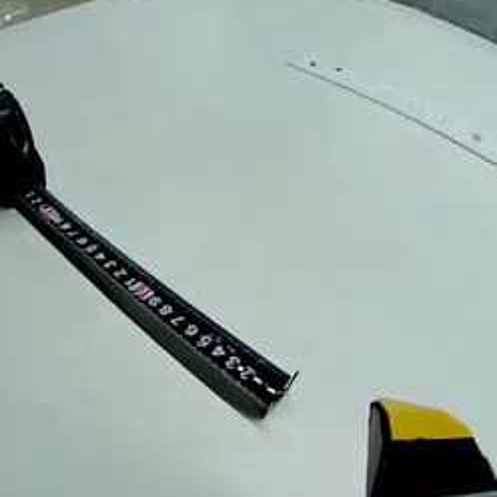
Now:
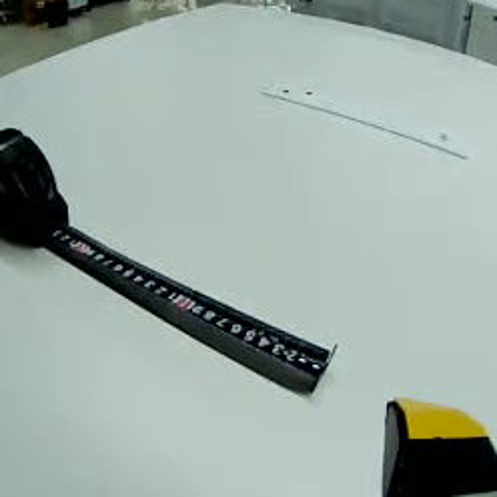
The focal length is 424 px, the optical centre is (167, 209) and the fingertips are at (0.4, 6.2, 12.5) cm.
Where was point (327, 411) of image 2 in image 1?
[278, 441]
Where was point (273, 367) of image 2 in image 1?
[223, 383]
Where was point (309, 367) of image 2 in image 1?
[263, 390]
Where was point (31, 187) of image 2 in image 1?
[3, 144]
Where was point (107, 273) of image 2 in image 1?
[70, 245]
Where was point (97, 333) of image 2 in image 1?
[46, 310]
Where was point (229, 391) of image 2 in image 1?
[170, 401]
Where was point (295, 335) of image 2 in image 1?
[254, 350]
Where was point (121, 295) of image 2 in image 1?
[80, 272]
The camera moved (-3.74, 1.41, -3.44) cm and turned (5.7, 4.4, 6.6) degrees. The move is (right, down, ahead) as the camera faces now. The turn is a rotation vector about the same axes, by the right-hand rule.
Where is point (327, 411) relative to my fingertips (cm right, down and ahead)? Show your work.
Match in image 1: (278, 441)
Lens distortion: noticeable, but triangulation still works here
Corrected for the turn = (278, 441) rotated by (-5.7, -4.4, -6.6) degrees = (279, 480)
Parallax in y = 480 - 411 = 69 px
Pixels from centre = 480 - 209 = 271 px
Depth = (focal length * move down - pixels from centre * move ahead) / parallax = (424 * 1.41 - 271 * (-3.44)) / 69 = (597.84 - (-932.24)) / 69 = 1530.08 / 69 = 22.2 cm
Right of the camera ≈ 9.6 cm
Down from the camera ≈ 12.2 cm
Offset = (right, down, depth) - fingertips = (9.6, 12.2, 22.2) - (0.4, 6.2, 12.5) = (9.2, 6.0, 9.7) cm
Between the fingers? no
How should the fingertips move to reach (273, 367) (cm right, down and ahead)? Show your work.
Match in image 1: (223, 383)
Lens distortion: noticeable, but triangulation still works here
Corrected for the turn = (223, 383) rotated by (-5.7, -4.4, -6.6) degrees = (215, 426)
Parallax in y = 426 - 367 = 59 px
Pixels from centre = 426 - 209 = 217 px
Depth = (focal length * move down - pixels from centre * move ahead) / parallax = (424 * 1.41 - 217 * (-3.44)) / 59 = (597.84 - (-746.48)) / 59 = 1344.32 / 59 = 22.8 cm
Right of the camera ≈ 6.1 cm
Down from the camera ≈ 9.1 cm
Offset = (right, down, depth) - fingertips = (6.1, 9.1, 22.8) - (0.4, 6.2, 12.5) = (5.7, 2.9, 10.3) cm
Between the fingers? no
